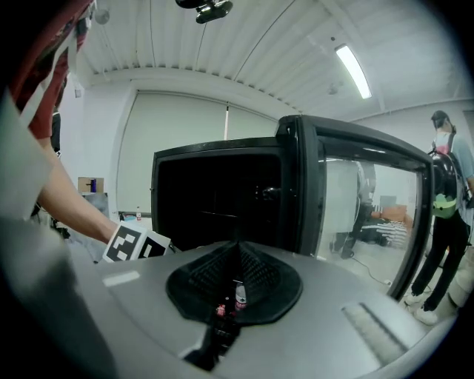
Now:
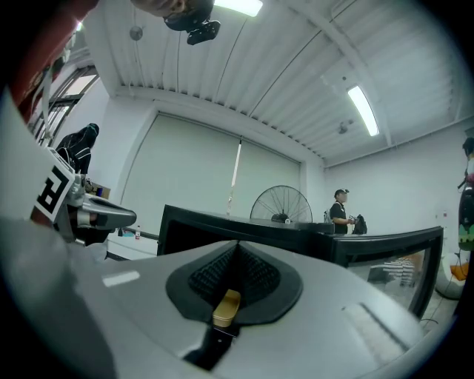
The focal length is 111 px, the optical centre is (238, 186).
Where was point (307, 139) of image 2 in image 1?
[297, 101]
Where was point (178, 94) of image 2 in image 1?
[155, 69]
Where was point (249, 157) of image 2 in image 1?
[238, 123]
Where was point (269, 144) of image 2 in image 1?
[257, 109]
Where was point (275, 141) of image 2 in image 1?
[263, 104]
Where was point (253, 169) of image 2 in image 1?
[243, 135]
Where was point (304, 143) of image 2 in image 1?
[294, 105]
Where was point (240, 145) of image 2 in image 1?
[227, 111]
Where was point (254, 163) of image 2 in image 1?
[244, 129]
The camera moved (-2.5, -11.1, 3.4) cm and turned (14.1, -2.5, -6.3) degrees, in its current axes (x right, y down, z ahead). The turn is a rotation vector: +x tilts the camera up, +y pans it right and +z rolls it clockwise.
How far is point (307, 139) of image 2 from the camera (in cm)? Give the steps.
Match in image 1: (297, 101)
Lens distortion: too large to triangulate
Depth ≈ 244.2 cm
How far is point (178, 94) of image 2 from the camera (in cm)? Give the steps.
Match in image 1: (155, 69)
Lens distortion: too large to triangulate
Depth ≈ 161.1 cm
